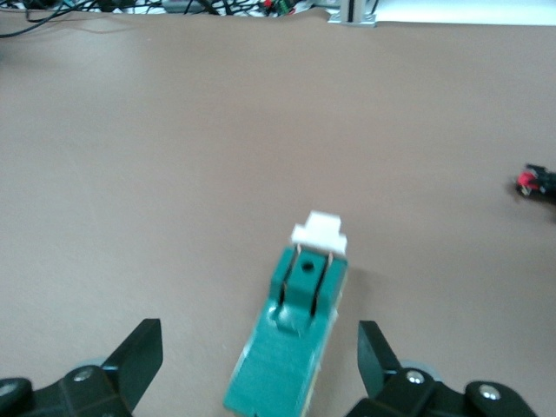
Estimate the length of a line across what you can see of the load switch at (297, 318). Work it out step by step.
Physical size ≈ 4.6 cm
Endpoints: (263, 307), (331, 330)
Size in the image = sqrt((331 - 263)^2 + (330 - 307)^2) = 72 px
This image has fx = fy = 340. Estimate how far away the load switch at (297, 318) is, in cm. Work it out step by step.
Distance from the camera = focal length * physical size / size in the image = 340 * 4.6 / 72 = 21.7 cm
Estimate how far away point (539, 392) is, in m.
0.20
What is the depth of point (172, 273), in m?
0.28
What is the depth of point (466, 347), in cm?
22.4
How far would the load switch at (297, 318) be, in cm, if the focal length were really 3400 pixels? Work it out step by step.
Distance from the camera = focal length * physical size / size in the image = 3400 * 4.6 / 72 = 217.2 cm
